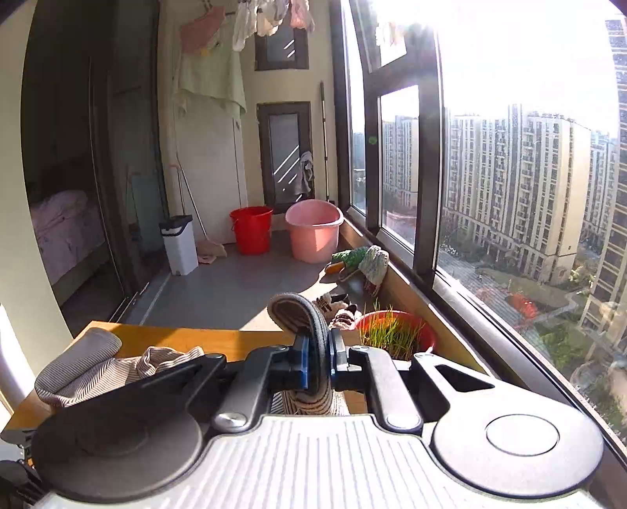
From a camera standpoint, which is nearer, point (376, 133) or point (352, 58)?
point (376, 133)

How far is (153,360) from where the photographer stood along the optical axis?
0.39 metres

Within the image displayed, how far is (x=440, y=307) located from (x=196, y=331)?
92.7 cm

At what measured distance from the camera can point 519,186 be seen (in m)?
0.71

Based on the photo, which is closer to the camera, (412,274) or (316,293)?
(412,274)

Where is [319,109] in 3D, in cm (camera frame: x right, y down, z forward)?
(1.7, -131.3, 219.1)

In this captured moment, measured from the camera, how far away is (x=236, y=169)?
7.368 ft

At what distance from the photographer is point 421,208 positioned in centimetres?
119.2

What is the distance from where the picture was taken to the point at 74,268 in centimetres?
156.7

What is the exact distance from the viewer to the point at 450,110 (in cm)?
96.1

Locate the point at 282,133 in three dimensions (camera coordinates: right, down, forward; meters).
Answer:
(-0.286, -1.108, 2.254)

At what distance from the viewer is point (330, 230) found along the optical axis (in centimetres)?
198.4

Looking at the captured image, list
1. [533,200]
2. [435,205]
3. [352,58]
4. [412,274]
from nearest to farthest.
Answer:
[533,200]
[435,205]
[412,274]
[352,58]

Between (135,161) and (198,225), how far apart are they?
29.80 inches

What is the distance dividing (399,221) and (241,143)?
1.42m

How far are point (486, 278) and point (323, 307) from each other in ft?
2.50

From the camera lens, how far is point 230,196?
7.571 feet

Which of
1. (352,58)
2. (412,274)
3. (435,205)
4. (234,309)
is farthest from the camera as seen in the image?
(352,58)

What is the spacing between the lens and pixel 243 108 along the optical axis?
1837mm

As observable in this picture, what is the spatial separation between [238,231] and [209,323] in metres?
0.92

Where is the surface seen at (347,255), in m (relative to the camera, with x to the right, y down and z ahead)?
(0.191, -0.071, 1.826)

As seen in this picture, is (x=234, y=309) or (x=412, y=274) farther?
(x=234, y=309)

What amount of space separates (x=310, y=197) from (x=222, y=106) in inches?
42.21
